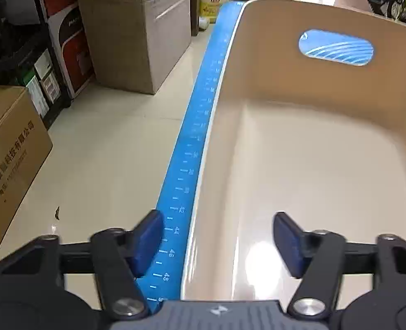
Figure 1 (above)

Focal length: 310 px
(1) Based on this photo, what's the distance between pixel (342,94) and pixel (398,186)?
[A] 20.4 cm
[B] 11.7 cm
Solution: B
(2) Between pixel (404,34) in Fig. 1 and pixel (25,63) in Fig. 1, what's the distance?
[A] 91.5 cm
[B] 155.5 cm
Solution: A
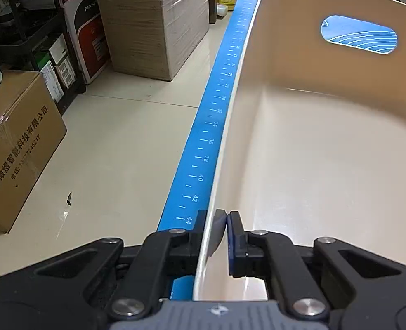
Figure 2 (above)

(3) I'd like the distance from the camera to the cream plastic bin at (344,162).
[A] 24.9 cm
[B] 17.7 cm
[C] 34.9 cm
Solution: A
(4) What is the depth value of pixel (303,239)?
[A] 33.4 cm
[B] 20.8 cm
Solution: B
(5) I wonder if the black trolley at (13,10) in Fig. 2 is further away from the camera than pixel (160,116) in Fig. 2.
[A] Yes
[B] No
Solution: B
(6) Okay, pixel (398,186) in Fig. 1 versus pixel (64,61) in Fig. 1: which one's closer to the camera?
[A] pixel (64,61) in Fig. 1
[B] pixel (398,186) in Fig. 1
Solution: B
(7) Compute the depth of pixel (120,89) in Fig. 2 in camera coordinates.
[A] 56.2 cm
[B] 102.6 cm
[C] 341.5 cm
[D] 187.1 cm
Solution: B
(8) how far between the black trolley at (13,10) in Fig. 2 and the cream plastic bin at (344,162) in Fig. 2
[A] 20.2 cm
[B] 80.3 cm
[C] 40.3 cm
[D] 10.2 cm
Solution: B
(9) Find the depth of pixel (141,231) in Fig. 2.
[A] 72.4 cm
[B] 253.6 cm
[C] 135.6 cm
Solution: A
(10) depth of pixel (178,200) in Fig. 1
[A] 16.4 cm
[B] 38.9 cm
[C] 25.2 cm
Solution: C
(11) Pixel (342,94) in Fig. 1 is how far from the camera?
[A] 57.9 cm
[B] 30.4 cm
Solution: B
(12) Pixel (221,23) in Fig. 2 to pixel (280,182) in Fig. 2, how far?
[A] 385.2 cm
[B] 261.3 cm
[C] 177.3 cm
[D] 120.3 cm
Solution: D
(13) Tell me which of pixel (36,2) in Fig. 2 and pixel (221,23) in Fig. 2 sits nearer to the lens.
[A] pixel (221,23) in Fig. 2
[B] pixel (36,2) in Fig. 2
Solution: B
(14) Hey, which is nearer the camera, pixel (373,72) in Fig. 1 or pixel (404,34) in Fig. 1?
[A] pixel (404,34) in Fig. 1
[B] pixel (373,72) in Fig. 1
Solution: A
